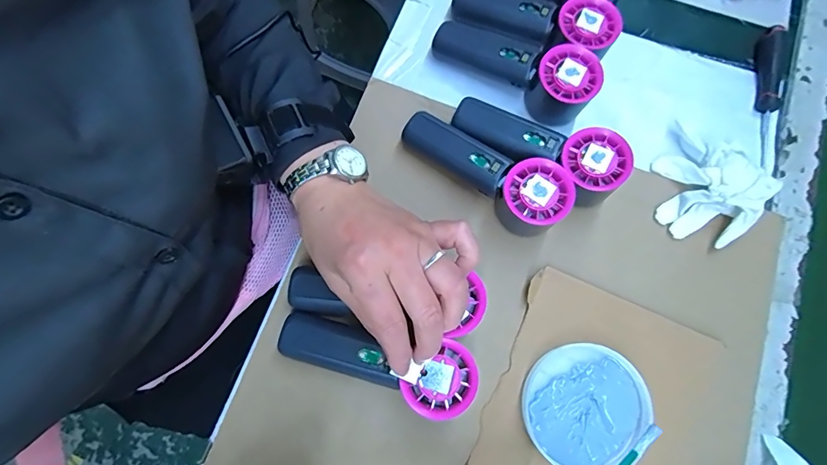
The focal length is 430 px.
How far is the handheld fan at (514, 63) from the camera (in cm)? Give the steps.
Edges: (447, 21), (581, 111)
Actual size ≈ 15.3 cm
Apparent size = √((581 − 447)² + (111 − 21)²) = 161 px
Distance = focal length × actual size / apparent size = 430 × 15.3 / 161 = 40.9 cm
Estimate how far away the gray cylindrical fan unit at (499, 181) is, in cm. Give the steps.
Edges: (417, 112), (553, 225)
Actual size ≈ 15.7 cm
Apparent size = √((553 − 417)² + (225 − 112)²) = 177 px
Distance = focal length × actual size / apparent size = 430 × 15.7 / 177 = 38.1 cm
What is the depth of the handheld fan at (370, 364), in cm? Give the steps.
Edges: (290, 313), (475, 395)
Actual size ≈ 16.1 cm
Apparent size = √((475 − 290)² + (395 − 313)²) = 202 px
Distance = focal length × actual size / apparent size = 430 × 16.1 / 202 = 34.3 cm
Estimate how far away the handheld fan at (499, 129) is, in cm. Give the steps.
Edges: (465, 97), (613, 192)
Actual size ≈ 15.7 cm
Apparent size = √((613 − 465)² + (192 − 97)²) = 176 px
Distance = focal length × actual size / apparent size = 430 × 15.7 / 176 = 38.4 cm
